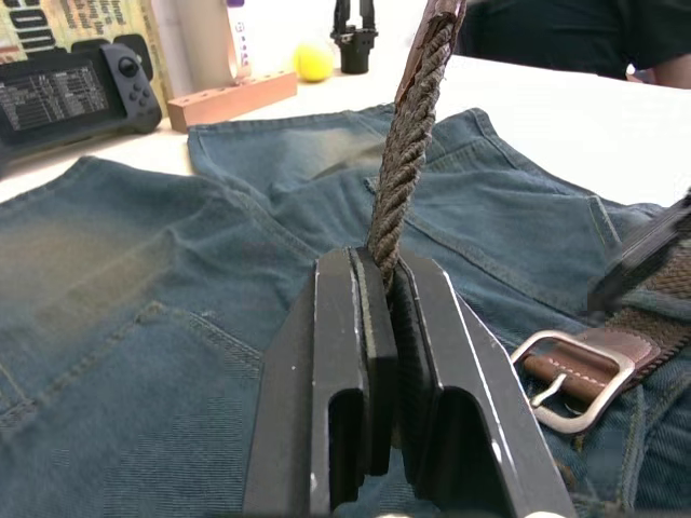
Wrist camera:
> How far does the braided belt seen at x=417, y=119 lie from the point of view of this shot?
8.1cm
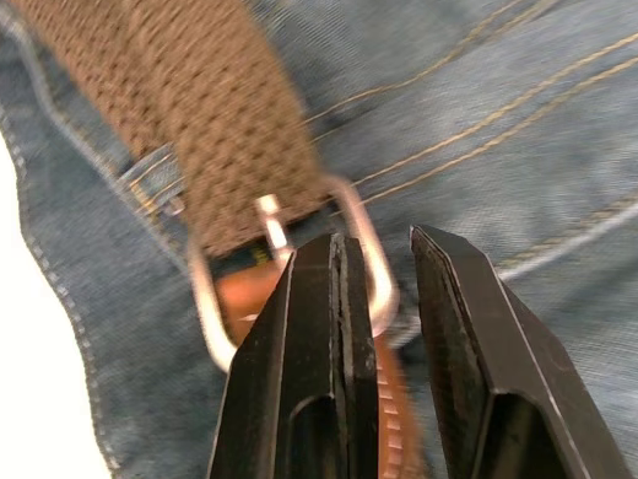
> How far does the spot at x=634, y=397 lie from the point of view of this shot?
10.4cm
